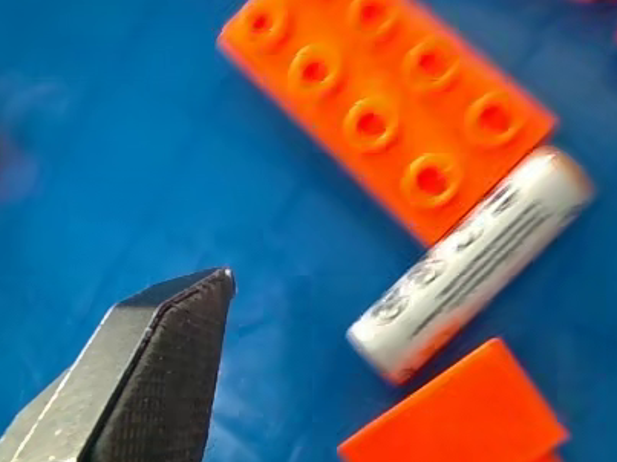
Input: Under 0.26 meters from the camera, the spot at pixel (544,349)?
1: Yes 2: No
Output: 1
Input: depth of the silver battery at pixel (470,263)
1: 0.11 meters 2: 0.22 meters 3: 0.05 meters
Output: 1
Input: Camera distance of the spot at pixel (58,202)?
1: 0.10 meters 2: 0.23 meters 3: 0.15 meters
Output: 3
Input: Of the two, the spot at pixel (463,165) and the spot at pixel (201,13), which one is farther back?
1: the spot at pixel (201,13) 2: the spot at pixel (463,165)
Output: 1
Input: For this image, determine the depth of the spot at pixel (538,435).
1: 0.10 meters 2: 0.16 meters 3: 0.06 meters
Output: 1
